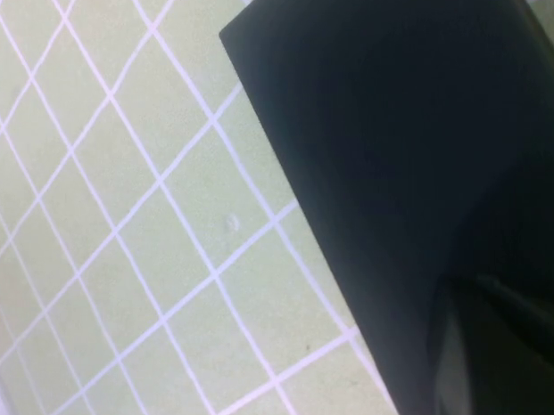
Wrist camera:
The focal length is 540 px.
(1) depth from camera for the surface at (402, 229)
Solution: Approximately 0.139 m
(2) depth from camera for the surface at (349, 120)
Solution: Approximately 0.145 m
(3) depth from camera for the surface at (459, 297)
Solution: Approximately 0.104 m
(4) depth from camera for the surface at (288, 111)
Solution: Approximately 0.156 m
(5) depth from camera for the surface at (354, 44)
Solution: Approximately 0.141 m
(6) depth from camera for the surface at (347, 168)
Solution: Approximately 0.147 m
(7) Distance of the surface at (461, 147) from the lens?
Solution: Approximately 0.129 m
